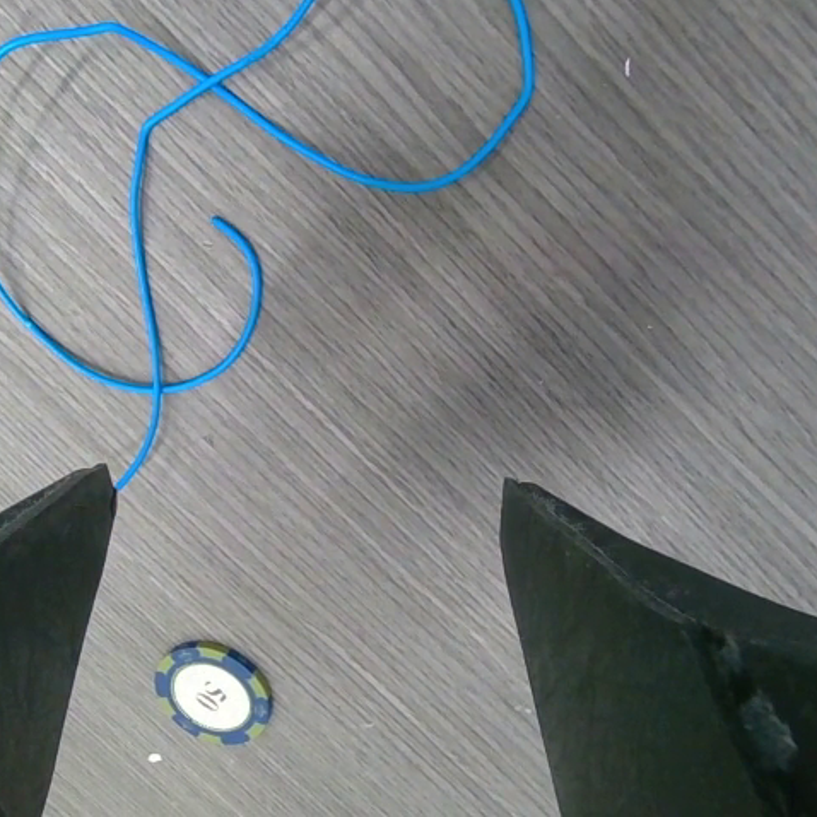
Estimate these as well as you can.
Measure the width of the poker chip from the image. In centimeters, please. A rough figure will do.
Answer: 4 centimetres
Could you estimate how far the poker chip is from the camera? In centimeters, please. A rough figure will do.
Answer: 24 centimetres
